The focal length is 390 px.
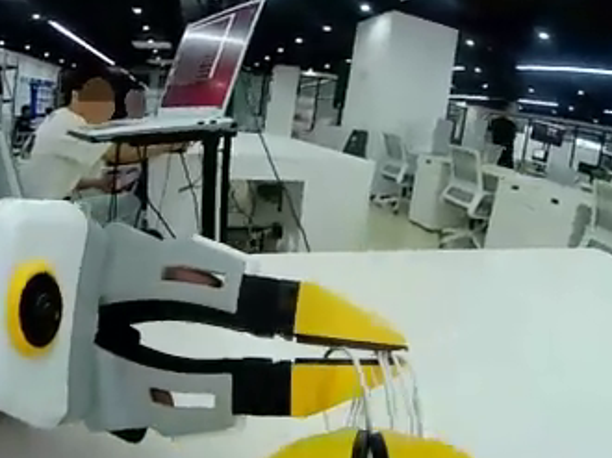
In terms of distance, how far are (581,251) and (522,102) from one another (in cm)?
539.8

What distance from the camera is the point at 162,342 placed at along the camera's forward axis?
0.899 ft

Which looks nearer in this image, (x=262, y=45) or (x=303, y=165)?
(x=303, y=165)

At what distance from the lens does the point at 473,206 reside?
10.114ft

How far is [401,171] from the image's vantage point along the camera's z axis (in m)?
4.248

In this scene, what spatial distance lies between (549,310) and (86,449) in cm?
45.0

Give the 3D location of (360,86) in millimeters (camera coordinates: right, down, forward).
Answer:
(649, -1841, 4750)

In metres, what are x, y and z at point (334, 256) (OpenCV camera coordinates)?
(0.036, 0.035, 0.488)

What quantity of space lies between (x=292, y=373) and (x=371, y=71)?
194.90 inches

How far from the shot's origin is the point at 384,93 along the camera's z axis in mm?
4432

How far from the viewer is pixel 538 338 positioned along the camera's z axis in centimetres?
31.0

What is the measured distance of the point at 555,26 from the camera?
138.71 inches

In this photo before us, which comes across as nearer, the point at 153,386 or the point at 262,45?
the point at 153,386

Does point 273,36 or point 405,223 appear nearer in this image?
point 405,223

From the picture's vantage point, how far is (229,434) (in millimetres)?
190

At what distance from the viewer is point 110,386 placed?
0.382 ft

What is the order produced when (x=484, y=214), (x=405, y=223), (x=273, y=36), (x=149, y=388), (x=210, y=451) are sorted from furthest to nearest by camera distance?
(x=273, y=36) → (x=405, y=223) → (x=484, y=214) → (x=210, y=451) → (x=149, y=388)

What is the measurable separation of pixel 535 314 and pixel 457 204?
308.1cm

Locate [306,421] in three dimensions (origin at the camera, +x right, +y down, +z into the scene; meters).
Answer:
(-0.002, 0.110, 0.206)

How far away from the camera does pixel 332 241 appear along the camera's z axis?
2211 millimetres

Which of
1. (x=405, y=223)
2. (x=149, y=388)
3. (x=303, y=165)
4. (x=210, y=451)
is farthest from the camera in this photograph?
(x=405, y=223)

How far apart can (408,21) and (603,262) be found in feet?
15.261

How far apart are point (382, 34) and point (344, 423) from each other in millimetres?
4941
